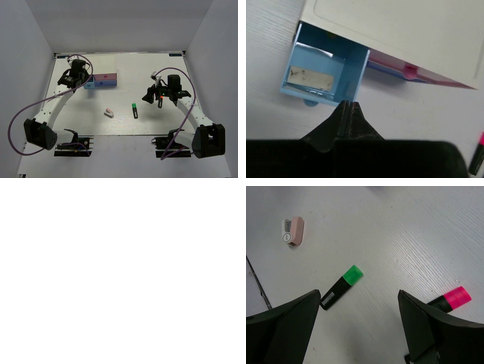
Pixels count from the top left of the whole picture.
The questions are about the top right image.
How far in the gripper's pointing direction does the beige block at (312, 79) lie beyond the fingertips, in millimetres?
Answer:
Roughly 80 millimetres ahead of the tips.
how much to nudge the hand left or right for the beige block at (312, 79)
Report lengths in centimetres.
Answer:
Something like 4.9 centimetres left.
